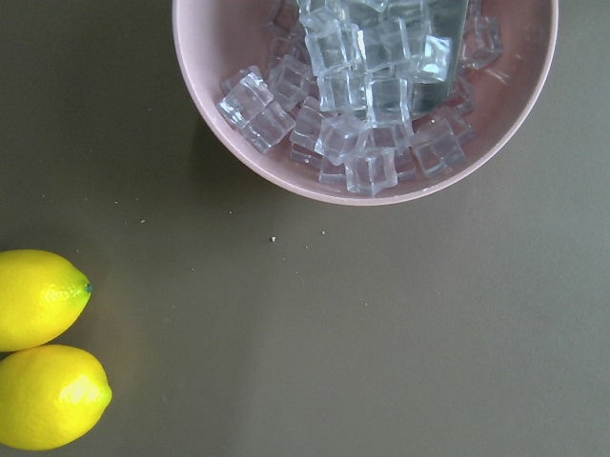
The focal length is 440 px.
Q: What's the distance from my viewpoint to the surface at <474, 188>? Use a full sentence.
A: The camera sees the surface at <474, 188> at a depth of 0.326 metres.
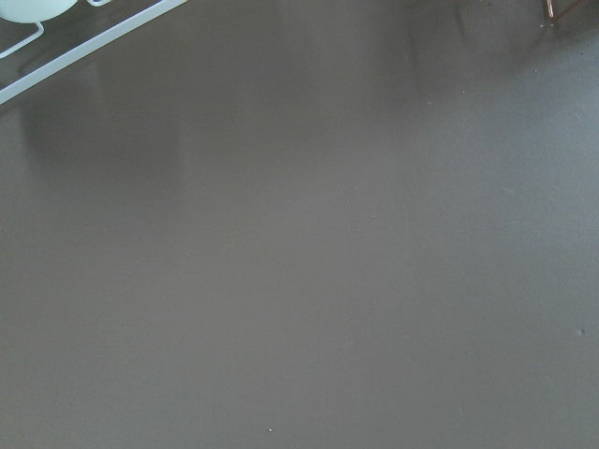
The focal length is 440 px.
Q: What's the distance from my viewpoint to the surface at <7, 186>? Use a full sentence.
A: The camera sees the surface at <7, 186> at a depth of 0.344 metres.
